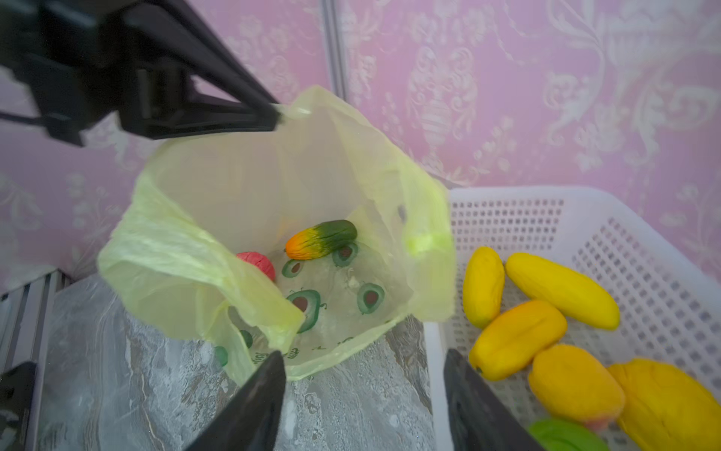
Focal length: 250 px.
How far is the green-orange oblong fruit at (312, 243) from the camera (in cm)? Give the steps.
Actual span ≈ 12.6 cm
Edge pixels: (287, 254), (354, 226)
Span in pixels = sqrt((354 - 287)^2 + (254 - 226)^2) = 73 px
Depth = focal length * actual span / span in pixels = 250 * 12.6 / 73 = 43.2 cm
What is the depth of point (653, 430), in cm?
20.0
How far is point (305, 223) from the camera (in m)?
0.456
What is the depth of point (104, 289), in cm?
44.7
